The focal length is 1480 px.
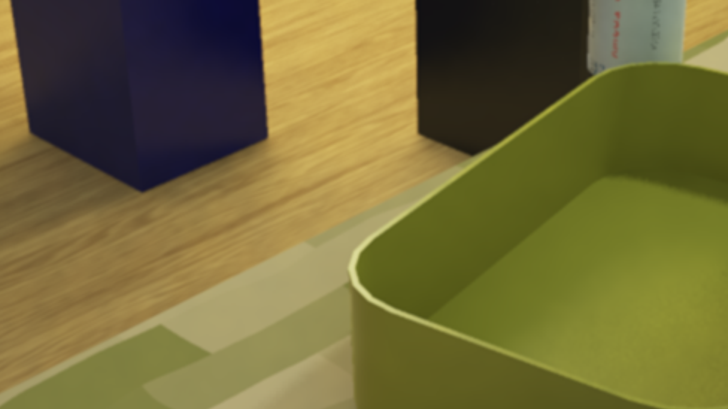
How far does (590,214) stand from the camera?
0.87 meters

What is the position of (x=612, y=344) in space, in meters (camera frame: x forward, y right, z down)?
(0.750, 0.125, 0.070)

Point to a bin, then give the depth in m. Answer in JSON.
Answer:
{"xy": [654, 293], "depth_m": 0.790}

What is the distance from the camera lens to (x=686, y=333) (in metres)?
0.76

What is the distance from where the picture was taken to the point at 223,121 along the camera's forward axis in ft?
7.48

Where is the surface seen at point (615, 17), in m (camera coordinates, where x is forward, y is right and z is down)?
(0.919, 0.157, -0.117)

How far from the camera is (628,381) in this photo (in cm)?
72.2

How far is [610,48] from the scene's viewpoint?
0.93 metres

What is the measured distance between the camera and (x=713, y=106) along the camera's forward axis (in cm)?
87.9

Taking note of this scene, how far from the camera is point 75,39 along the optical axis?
86.24 inches

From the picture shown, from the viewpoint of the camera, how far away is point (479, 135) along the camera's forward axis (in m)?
2.25
